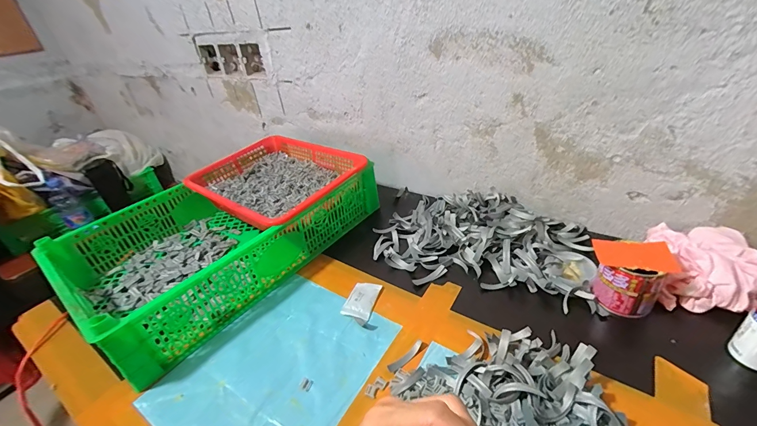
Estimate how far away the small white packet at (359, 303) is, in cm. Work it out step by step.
Endpoints: (369, 283), (362, 327)
True size ≈ 6.3 cm
Size in pixels = √((369 − 362)² + (327 − 283)²) = 45 px
Focal length ≈ 340 px
Depth = focal length × true size / size in pixels = 340 × 6.3 / 45 = 47.6 cm
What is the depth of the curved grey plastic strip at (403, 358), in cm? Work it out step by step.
Endpoints: (388, 371), (422, 343)
True size ≈ 5.2 cm
Size in pixels = √((422 − 388)² + (371 − 343)²) = 44 px
Depth = focal length × true size / size in pixels = 340 × 5.2 / 44 = 40.2 cm
